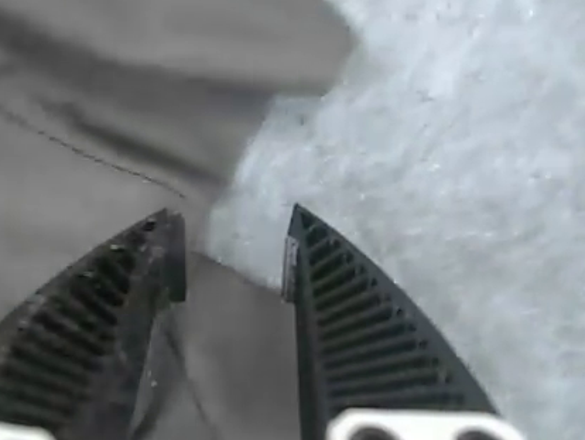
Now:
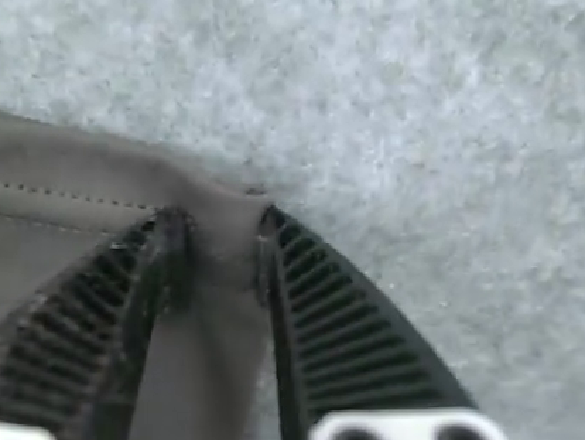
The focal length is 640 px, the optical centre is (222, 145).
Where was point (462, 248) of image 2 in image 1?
[488, 149]
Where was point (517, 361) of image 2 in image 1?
[510, 243]
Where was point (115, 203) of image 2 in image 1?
[238, 67]
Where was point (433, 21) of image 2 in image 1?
out of view
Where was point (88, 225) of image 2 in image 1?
[214, 82]
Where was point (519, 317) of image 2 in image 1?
[518, 209]
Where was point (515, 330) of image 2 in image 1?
[513, 219]
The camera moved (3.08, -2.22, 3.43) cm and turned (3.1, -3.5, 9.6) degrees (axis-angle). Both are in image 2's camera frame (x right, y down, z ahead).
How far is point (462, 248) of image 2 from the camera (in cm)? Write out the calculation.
Same point in image 1: (488, 149)
Lens distortion: small
Without the rotation = (488, 149) rotated by (-3.1, 3.5, -9.6) degrees = (535, 135)
Parallax in y = 135 − 248 = -113 px
Pixels from centre = 135 − 145 = -10 px
Depth = (focal length × move down − pixels from centre × move ahead) / parallax = (640 × (-2.22) − (-10) × 3.43) / (-113) = (-1420.8 − (-34.3)) / (-113) = -1386.5 / (-113) = 12.3 cm
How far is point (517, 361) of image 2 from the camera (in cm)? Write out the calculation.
Same point in image 1: (510, 243)
Lens distortion: small
Without the rotation = (510, 243) rotated by (-3.1, 3.5, -9.6) degrees = (577, 227)
Parallax in y = 227 − 361 = -134 px
Pixels from centre = 227 − 145 = 82 px
Depth = (focal length × move down − pixels from centre × move ahead) / parallax = (640 × (-2.22) − 82 × 3.43) / (-134) = (-1420.8 − 281.26) / (-134) = -1702.06 / (-134) = 12.7 cm
